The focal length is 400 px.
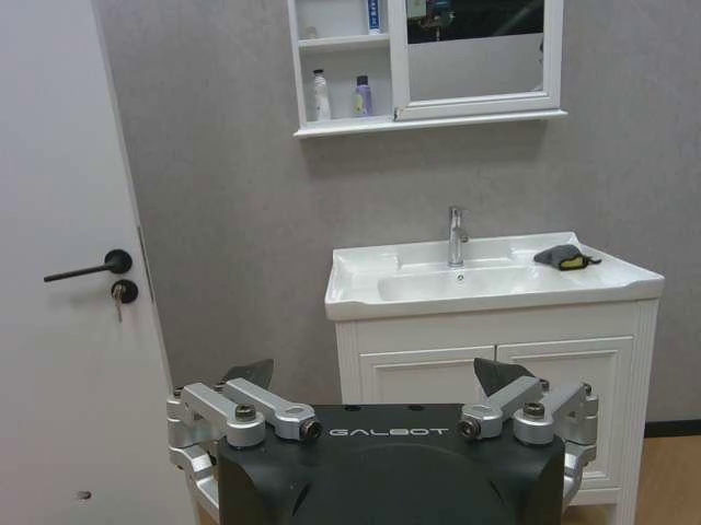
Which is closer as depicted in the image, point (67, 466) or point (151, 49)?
point (67, 466)

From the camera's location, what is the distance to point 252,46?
1.16 metres

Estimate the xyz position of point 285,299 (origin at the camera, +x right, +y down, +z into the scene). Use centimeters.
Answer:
(-20.1, 14.1, 137.3)

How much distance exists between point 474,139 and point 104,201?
3.368ft

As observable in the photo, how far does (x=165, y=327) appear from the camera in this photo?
1.39m

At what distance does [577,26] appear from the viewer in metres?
1.13

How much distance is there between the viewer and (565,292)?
2.935 feet

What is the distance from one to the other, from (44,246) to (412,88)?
3.249 feet

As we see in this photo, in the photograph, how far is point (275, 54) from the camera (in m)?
1.17

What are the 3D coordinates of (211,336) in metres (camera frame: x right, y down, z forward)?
(-0.471, 0.280, 1.413)

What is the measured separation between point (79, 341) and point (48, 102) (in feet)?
1.61

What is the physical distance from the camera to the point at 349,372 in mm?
1002

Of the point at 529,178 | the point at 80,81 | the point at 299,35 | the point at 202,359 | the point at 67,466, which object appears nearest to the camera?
the point at 80,81

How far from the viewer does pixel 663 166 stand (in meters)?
1.24

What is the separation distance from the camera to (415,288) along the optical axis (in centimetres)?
122.9

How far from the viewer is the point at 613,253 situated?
51.54 inches

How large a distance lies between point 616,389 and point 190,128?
1404mm

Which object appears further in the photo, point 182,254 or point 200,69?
point 182,254

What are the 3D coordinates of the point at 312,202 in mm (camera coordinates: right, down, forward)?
(-99, -182, 1286)

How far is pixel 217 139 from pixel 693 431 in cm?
197.6

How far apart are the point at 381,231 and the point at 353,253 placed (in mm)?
119

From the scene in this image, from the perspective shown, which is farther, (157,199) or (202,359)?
(202,359)

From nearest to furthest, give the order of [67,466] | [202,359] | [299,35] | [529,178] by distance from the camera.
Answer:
1. [67,466]
2. [299,35]
3. [529,178]
4. [202,359]
